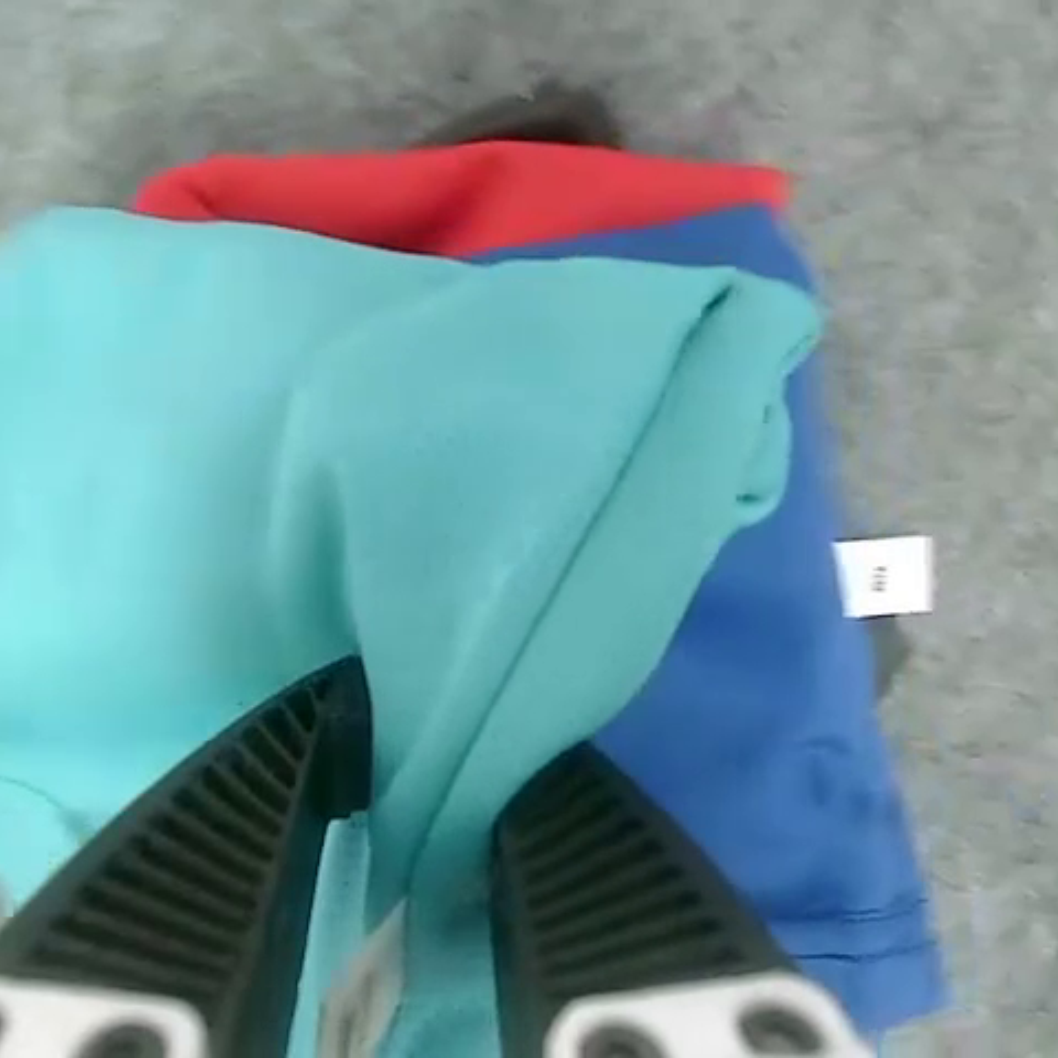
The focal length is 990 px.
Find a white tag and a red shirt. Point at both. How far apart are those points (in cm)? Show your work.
White tag: at (884, 574), depth ~ 23.8 cm
Red shirt: at (477, 186), depth ~ 21.1 cm
Difference in the image plane ~ 12.8 cm
Depth difference = 23.8 - 21.1 = 2.7 cm
Straight-line distance = sqrt(difference in the image plane**2 + depth difference**2) = sqrt(12.8**2 + 2.7**2) = 13.1 cm
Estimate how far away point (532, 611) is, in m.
0.116
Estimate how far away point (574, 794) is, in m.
0.106
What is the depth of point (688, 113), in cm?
24.7
